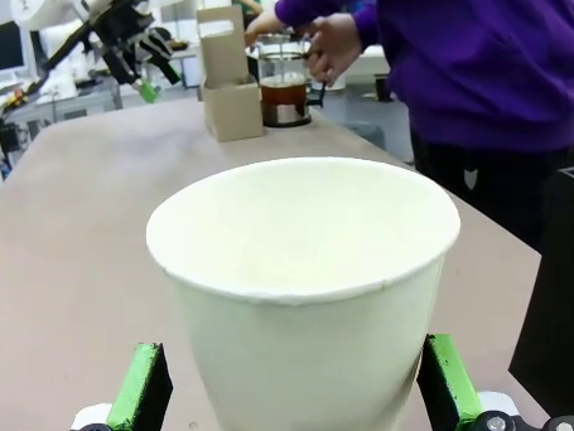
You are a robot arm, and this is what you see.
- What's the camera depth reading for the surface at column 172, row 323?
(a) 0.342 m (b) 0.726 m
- (a)
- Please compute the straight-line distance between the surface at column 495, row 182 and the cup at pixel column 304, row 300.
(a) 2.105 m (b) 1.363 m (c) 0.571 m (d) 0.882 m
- (c)
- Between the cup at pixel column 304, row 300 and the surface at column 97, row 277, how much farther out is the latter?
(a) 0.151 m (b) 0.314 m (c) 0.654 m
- (b)
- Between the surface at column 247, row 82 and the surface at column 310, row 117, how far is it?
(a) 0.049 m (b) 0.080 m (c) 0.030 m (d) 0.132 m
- (d)
